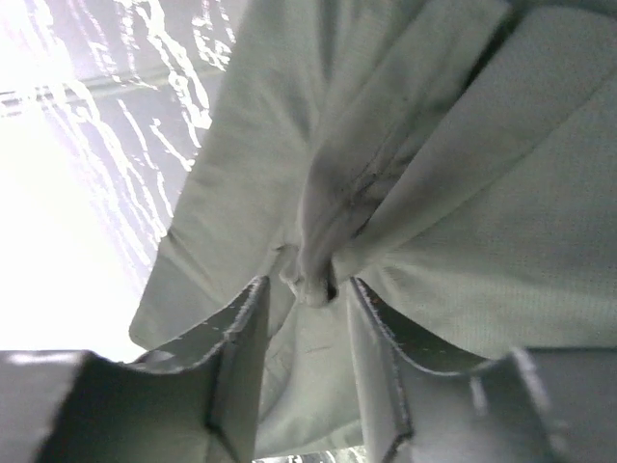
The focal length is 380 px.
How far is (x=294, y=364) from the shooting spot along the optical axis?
0.286 metres

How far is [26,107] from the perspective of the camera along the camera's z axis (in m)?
0.398

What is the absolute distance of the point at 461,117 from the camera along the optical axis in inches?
5.26

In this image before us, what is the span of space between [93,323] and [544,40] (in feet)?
2.427

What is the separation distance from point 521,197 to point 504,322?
0.056m

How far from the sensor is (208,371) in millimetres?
63

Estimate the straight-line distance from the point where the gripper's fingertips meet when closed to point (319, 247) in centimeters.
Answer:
3.4

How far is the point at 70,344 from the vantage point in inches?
25.95

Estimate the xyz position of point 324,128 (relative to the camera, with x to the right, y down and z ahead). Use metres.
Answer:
(0.006, -0.050, 0.177)

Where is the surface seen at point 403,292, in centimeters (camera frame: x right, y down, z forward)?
(4.5, 2.8, 18.8)

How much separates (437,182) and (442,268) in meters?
0.043

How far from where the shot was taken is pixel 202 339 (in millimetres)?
87

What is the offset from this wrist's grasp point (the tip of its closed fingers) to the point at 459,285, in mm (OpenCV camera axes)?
(67, 2, 17)

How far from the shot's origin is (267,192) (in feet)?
0.744

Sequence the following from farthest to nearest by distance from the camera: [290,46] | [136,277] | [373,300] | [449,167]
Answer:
[136,277], [290,46], [449,167], [373,300]

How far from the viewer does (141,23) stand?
0.226 m

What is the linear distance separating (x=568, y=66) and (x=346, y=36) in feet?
0.265

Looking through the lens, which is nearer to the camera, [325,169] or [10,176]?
[325,169]

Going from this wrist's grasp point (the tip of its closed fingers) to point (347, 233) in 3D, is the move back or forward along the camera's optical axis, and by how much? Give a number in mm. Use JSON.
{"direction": "forward", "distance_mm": 27}

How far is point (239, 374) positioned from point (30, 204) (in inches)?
24.93

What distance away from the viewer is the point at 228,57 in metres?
0.197

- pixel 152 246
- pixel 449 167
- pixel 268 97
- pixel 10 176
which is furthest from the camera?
pixel 10 176

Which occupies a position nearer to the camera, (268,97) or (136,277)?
(268,97)

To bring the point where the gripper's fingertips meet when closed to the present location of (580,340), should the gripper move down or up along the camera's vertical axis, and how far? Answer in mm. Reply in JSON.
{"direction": "down", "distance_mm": 22}

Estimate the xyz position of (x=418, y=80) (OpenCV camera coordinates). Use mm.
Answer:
(40, -59, 142)

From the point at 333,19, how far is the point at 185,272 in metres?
0.246
